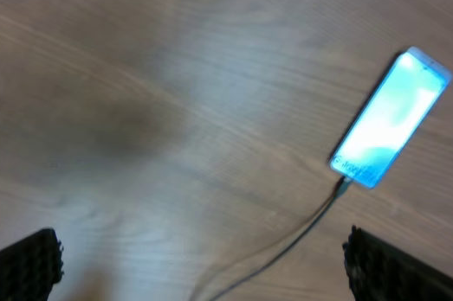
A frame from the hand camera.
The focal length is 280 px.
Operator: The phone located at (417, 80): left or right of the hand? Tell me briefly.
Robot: Easy: right.
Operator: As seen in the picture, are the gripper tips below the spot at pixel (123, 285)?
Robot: No.
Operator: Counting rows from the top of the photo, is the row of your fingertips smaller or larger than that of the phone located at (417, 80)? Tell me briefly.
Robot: The row number is larger for the fingertips.
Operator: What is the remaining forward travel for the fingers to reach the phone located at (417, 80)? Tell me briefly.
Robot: About 0.257 m, forward only.
